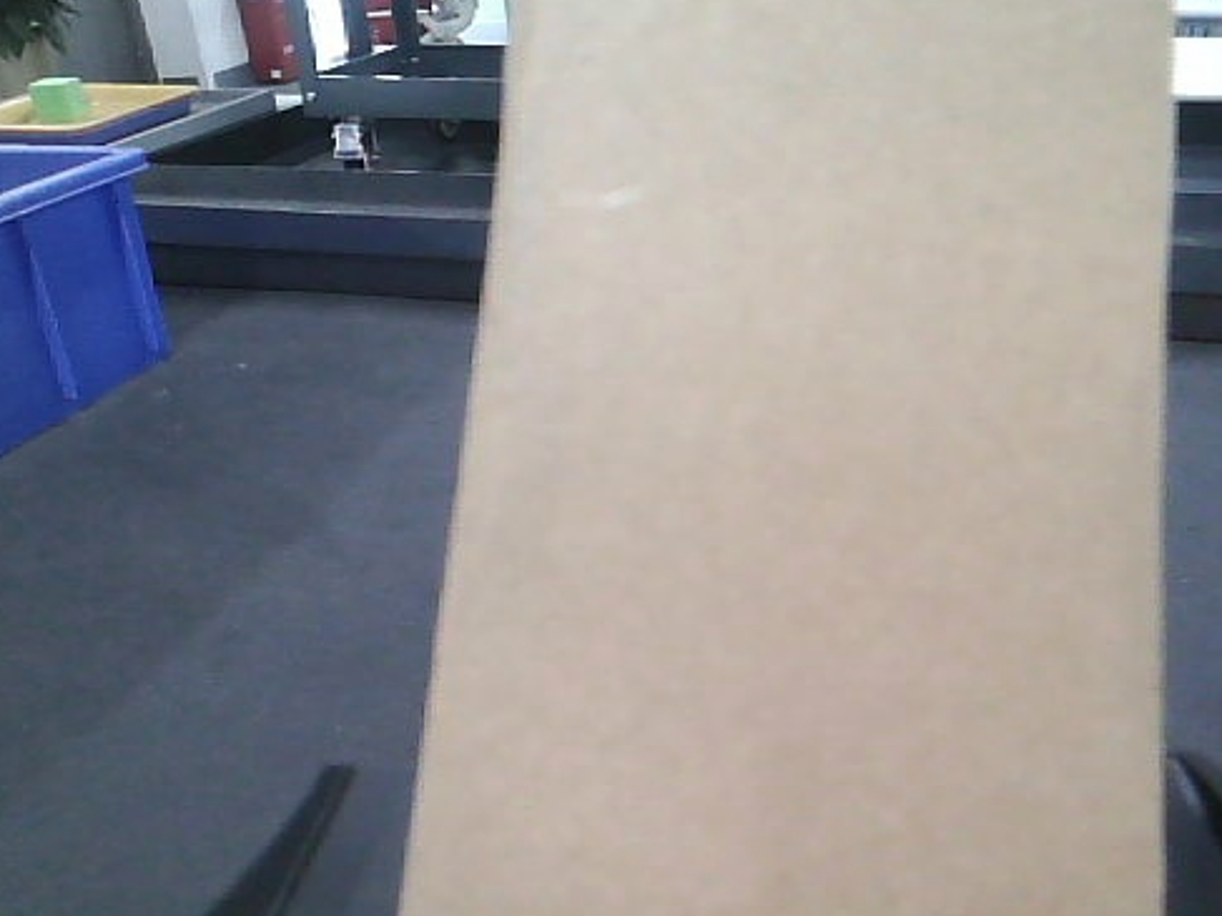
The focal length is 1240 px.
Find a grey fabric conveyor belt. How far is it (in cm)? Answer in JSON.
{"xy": [166, 668], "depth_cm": 67.6}
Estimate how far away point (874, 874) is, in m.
0.082
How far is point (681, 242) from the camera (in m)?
0.087
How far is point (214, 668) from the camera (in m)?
0.675
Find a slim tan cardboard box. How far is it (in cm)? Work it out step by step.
Position in the image: (796, 518)
Endpoints: (449, 540), (1159, 548)
Size in pixels = sqrt((1159 - 449)^2 + (548 - 540)^2) = 710 px
Physical size: about 4.9 cm
Depth = focal length * physical size / size in pixels = 1240 * 4.9 / 710 = 8.6 cm
